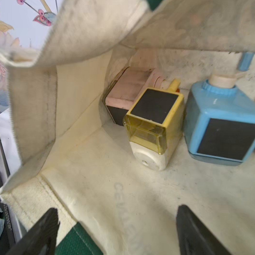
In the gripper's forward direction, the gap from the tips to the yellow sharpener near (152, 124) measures 3.5 in.
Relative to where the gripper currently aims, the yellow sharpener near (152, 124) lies 1.5 in to the right and 0.6 in up.
